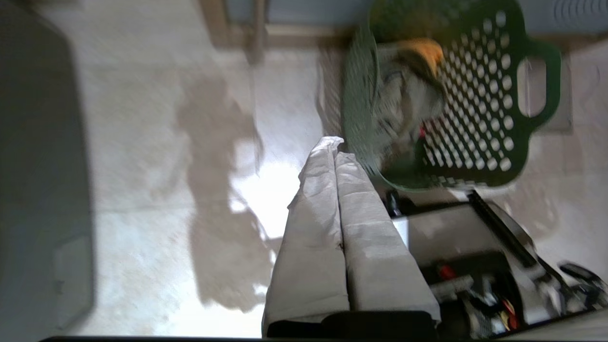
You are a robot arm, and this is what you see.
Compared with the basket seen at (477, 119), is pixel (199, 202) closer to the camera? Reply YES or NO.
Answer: NO
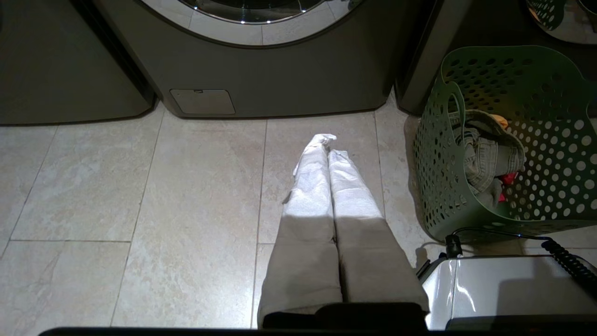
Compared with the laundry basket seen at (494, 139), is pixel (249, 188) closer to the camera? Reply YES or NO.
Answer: NO
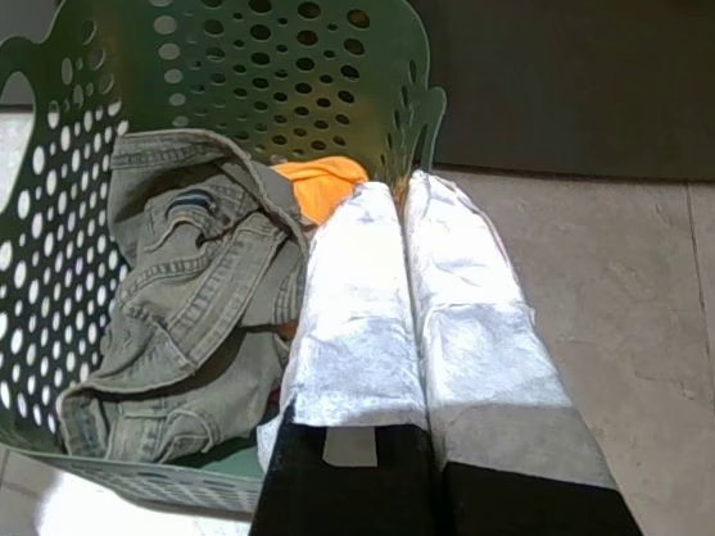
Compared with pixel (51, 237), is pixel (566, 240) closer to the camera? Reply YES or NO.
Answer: NO
